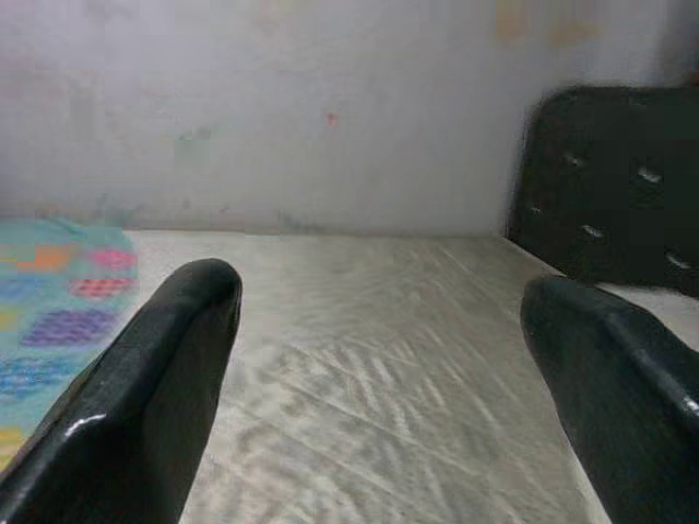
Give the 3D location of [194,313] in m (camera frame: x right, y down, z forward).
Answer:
(-0.027, 0.009, 0.076)

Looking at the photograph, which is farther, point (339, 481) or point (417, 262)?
point (417, 262)

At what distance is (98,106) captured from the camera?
1282mm

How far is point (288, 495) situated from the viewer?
21.74 inches

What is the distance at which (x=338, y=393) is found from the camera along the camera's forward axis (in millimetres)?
748

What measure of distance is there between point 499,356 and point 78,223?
125.1 centimetres

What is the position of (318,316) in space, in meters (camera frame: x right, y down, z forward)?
(-0.081, 0.117, 0.991)

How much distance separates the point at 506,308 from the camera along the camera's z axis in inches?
44.81

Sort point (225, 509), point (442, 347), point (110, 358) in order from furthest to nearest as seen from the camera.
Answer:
point (442, 347), point (225, 509), point (110, 358)

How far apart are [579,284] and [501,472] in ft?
2.062

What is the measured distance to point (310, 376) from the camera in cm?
78.6

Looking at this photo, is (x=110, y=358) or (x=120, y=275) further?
(x=120, y=275)

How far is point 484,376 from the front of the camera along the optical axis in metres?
0.845

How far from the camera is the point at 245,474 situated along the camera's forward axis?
576 mm

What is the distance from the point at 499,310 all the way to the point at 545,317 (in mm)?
1084

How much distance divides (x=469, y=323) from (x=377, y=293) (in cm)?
24.1

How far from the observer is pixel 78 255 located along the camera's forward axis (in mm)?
1134

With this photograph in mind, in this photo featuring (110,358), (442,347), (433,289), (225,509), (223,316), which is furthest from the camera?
(433,289)

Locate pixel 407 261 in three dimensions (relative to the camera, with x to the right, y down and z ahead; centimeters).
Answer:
(16.4, -0.6, 137.5)

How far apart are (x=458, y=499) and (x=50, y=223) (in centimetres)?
132.3

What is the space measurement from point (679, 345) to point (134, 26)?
149.6 cm

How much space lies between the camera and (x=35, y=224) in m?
1.273

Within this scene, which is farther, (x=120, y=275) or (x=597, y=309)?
(x=120, y=275)
